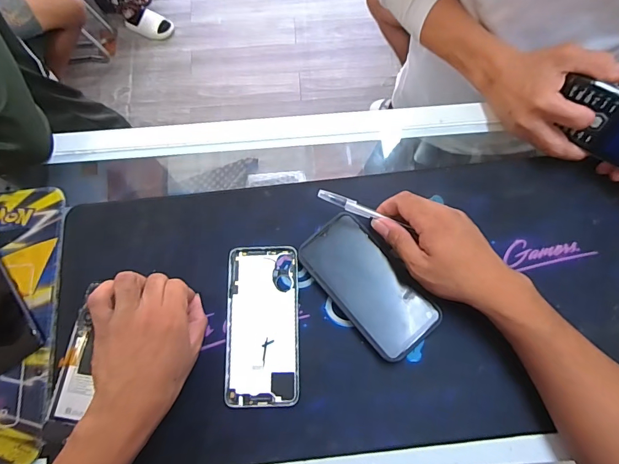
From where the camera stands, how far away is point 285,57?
6.091 feet

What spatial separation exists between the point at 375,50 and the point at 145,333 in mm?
1785

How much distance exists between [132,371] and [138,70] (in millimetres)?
1869

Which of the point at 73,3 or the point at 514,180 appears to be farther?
the point at 73,3

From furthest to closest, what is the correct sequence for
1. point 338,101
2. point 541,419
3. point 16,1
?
point 338,101
point 16,1
point 541,419

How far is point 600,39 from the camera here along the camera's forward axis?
1.500ft

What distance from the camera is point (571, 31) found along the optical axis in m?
0.456

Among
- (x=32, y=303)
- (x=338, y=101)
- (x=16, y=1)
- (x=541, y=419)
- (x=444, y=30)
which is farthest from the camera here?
(x=338, y=101)

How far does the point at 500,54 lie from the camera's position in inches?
17.82

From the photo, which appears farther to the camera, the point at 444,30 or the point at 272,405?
the point at 444,30

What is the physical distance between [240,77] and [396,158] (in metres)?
1.375

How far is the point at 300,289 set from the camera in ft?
1.412

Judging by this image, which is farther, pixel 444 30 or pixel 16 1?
pixel 16 1

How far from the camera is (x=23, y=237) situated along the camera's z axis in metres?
0.456

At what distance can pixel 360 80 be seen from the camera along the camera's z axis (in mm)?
1812

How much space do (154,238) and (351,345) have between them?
0.827 feet

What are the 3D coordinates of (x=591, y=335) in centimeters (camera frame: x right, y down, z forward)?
(29.9, 11.0, 40.6)

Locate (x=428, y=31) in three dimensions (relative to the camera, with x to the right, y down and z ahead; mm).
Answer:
(157, -265, 519)

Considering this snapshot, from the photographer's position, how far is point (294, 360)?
409 mm

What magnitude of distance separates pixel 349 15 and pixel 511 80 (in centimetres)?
165.0

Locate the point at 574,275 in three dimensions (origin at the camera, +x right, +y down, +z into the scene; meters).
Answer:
(0.296, 0.048, 0.429)

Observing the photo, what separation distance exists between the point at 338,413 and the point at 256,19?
196.4cm

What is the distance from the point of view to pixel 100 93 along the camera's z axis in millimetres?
1818
